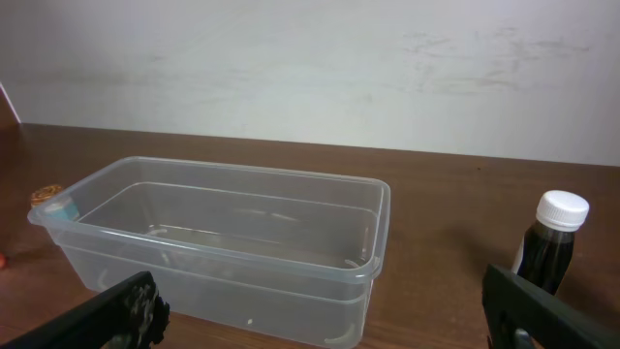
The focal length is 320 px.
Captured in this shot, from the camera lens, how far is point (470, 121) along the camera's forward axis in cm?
55.8

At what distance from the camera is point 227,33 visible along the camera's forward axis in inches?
24.03

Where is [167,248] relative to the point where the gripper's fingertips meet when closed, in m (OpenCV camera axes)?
(-0.110, 0.024, 0.152)

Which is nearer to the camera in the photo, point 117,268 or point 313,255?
point 117,268

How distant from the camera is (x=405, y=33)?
0.526 m

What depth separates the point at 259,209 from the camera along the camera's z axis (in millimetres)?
363

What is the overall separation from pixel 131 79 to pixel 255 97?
31.2 centimetres

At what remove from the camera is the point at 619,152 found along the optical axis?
514 mm

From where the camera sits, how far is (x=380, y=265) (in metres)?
0.220

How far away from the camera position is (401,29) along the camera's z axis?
1.722 ft

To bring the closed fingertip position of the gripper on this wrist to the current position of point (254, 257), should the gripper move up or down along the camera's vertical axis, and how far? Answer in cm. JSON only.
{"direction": "down", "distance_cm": 2.6}

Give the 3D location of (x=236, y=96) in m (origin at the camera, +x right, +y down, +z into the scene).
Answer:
(-0.149, -0.162, 0.664)

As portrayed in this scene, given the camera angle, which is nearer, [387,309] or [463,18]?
[387,309]

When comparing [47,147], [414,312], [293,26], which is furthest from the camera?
[47,147]

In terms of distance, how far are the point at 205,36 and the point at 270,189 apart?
0.433m

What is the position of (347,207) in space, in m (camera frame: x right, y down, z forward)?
(0.042, 0.036, 0.327)

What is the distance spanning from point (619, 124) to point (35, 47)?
1.211m

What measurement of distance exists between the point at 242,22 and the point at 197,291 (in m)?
0.502

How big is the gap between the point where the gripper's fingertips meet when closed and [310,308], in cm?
16.1

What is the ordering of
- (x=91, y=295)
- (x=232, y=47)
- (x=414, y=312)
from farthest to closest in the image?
(x=232, y=47)
(x=91, y=295)
(x=414, y=312)

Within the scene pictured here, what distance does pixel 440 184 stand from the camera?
0.491 meters

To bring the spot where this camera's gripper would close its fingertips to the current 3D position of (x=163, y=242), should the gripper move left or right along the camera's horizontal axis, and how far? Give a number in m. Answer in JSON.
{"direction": "left", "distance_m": 0.113}

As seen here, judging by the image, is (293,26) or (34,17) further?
(34,17)

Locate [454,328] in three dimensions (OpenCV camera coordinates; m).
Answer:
(0.130, 0.136, 0.275)

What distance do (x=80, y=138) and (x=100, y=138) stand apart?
52 millimetres

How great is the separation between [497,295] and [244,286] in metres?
0.202

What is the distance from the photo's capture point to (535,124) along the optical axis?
0.531 meters
